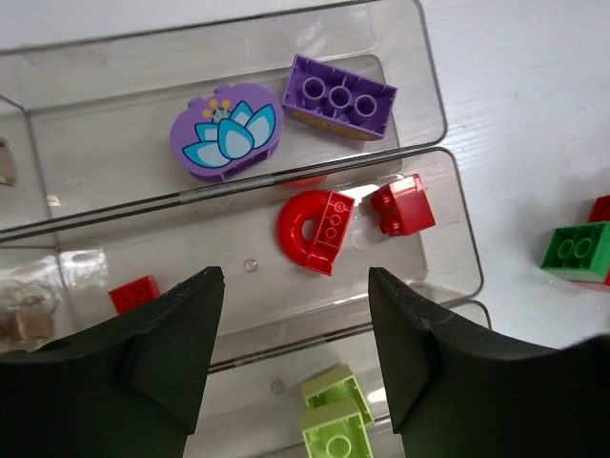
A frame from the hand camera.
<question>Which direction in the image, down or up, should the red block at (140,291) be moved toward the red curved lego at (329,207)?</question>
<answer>up</answer>
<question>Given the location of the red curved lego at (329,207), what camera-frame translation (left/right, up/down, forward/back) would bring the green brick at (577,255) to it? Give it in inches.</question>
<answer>6.0 to the left, 1.1 up, 0.3 back</answer>
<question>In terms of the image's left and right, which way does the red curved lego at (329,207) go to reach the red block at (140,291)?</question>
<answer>left</answer>
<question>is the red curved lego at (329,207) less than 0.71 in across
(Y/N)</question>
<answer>N</answer>
